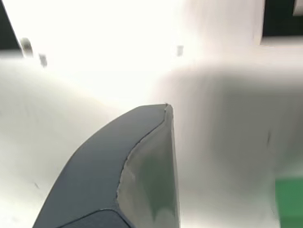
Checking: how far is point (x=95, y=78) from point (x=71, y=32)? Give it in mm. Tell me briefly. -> Straight-line distance, point (x=95, y=78) to point (x=71, y=32): 36 mm.
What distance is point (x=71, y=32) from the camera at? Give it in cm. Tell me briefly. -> Along the camera's viewing axis, point (x=71, y=32) is 22.5 cm out.
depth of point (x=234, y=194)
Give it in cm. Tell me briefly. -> In this image, the depth of point (x=234, y=194) is roughly 27.6 cm.
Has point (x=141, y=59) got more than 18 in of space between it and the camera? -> no
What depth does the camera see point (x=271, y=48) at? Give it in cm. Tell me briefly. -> The range from the camera to point (x=271, y=48) is 20.2 cm.
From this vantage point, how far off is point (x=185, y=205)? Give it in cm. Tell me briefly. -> From where the picture was taken, point (x=185, y=205) is about 29.5 cm away.
